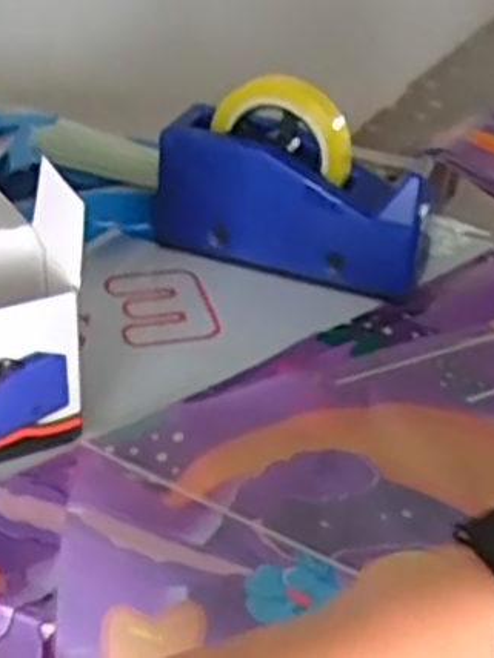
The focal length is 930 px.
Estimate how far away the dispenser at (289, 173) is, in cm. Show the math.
Opposite edges: (155, 192), (423, 192)
Physical span ≈ 19.9 cm
Span in pixels = 423 − 155 = 268 px
Distance = focal length × physical span / span in pixels = 930 × 19.9 / 268 = 69.1 cm
